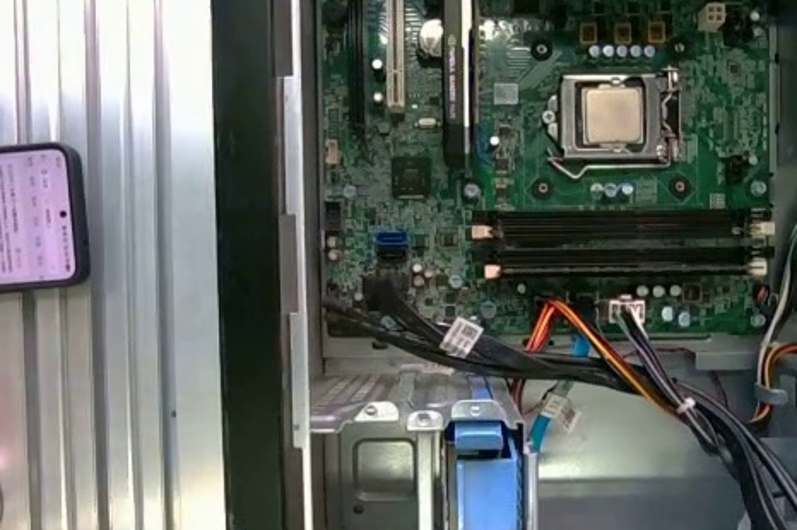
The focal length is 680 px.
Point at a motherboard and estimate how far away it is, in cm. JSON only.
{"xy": [544, 69], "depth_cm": 36.5}
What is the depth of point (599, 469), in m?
0.394
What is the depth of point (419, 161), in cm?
36.6
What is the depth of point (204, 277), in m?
0.386
